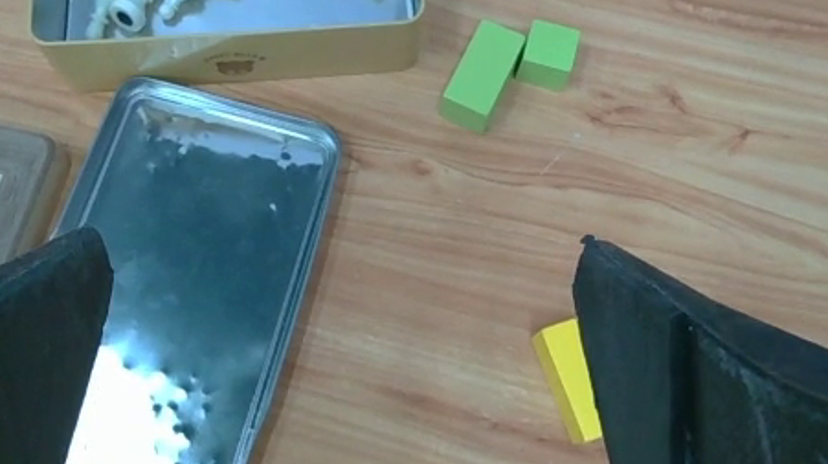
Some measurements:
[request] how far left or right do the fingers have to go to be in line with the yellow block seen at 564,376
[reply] I'd say 9.0 cm right.
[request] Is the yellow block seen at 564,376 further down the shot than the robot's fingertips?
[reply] Yes.
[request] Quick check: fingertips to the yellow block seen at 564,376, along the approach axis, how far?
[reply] About 6.3 cm, forward only.
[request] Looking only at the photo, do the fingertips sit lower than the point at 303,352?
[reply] No.
